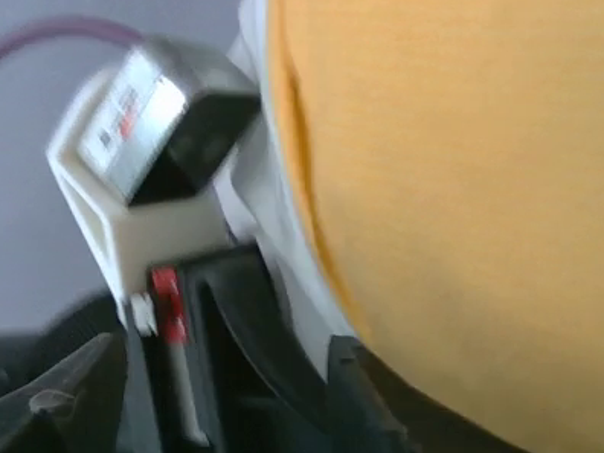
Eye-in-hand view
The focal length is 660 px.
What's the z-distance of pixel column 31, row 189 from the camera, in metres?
0.648 m
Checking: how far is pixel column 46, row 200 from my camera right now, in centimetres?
66.0 cm
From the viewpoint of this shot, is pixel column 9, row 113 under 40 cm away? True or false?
false
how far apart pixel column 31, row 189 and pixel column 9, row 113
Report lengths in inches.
3.2 in
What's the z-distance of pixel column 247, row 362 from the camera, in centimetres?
17.9 cm
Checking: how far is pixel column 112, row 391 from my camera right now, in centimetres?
12.5 cm
